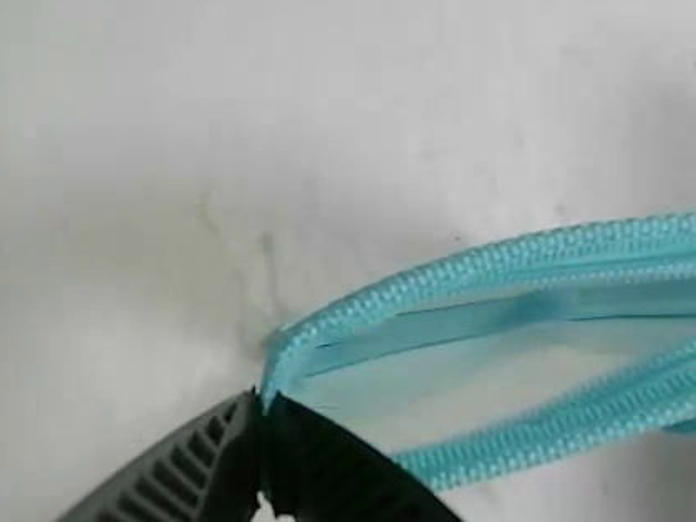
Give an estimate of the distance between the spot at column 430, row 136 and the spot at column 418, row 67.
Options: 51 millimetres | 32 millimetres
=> 32 millimetres
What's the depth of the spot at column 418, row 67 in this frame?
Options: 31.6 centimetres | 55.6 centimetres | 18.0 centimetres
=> 31.6 centimetres
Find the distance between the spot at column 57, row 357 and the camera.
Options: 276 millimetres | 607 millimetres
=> 276 millimetres
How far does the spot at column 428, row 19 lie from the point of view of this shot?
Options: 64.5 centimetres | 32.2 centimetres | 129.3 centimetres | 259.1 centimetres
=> 32.2 centimetres
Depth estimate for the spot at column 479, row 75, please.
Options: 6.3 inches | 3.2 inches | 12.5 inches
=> 12.5 inches
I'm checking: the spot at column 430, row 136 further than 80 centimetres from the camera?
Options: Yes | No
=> No
